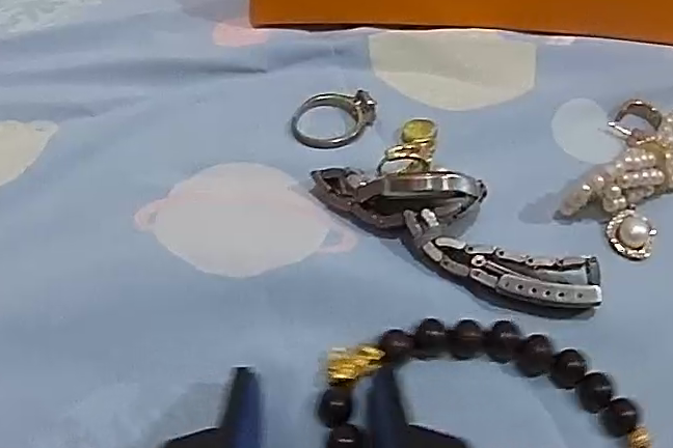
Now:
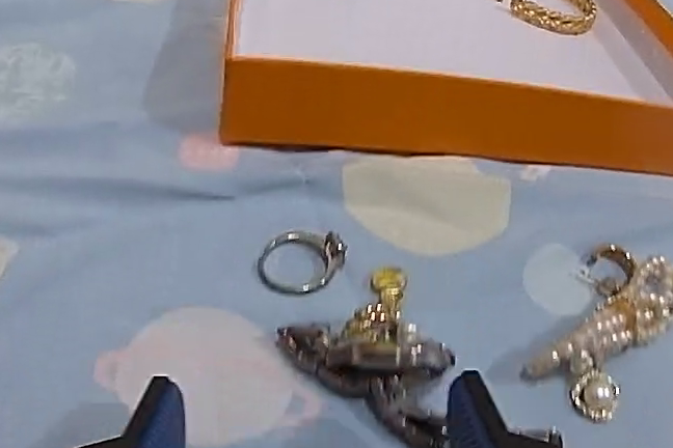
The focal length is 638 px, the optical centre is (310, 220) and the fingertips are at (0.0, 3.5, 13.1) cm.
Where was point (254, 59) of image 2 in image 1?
out of view
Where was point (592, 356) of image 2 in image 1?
[625, 194]
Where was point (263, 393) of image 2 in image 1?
[300, 228]
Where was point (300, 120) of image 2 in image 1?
out of view
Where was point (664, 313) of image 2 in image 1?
out of view
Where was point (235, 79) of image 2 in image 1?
out of view
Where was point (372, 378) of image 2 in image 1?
[405, 210]
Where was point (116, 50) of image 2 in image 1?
out of view
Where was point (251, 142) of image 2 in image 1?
[281, 23]
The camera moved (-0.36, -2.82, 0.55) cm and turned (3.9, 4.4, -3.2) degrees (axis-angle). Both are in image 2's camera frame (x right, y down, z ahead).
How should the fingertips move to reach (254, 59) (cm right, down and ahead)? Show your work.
Same point in image 1: out of view, so can't triangulate
Depth by eye ~ 18.3 cm
Right of the camera = (x - centre x) * depth / focal length = (254 - 310) * 18.3 / 638 = -1.6 cm
Down from the camera = (y - centre y) * depth / focal length = (59 - 220) * 18.3 / 638 = -4.6 cm
From the fingertips = (right, down, depth) - fingertips = (-1.6, -4.6, 18.3) - (0.0, 3.5, 13.1) = (-1.6, -8.1, 5.2) cm
Would the fingertips close on that exact spot? no
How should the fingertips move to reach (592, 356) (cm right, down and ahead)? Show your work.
Same point in image 1: (625, 194)
Lens distortion: too large to triangulate
Depth by eye ~ 15.4 cm
Right of the camera ~ 7.4 cm
Down from the camera ~ 3.6 cm
From the fingertips = (right, down, depth) - fingertips = (7.4, 3.6, 15.4) - (0.0, 3.5, 13.1) = (7.4, 0.1, 2.3) cm
Would the fingertips close on that exact spot? no
